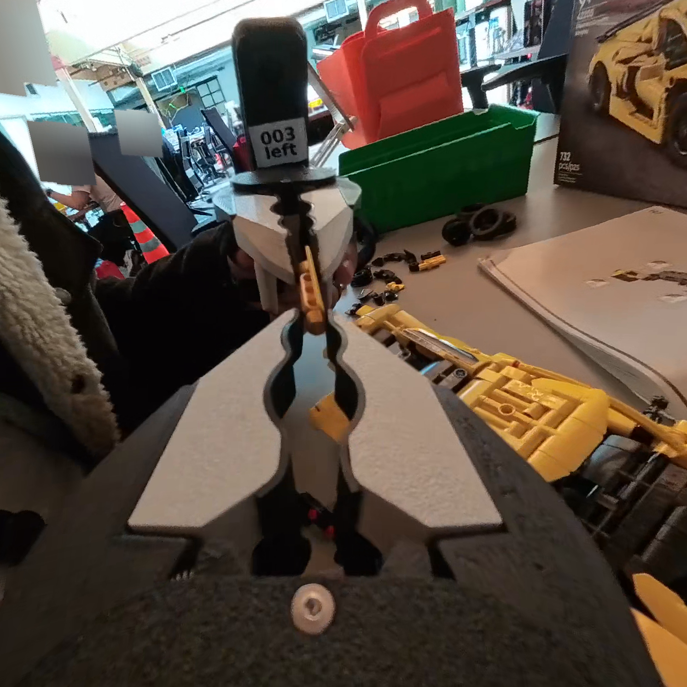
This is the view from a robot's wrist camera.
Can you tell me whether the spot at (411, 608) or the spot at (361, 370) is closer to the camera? the spot at (411, 608)
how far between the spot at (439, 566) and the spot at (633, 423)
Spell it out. seven inches
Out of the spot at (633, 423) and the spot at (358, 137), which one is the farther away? the spot at (358, 137)
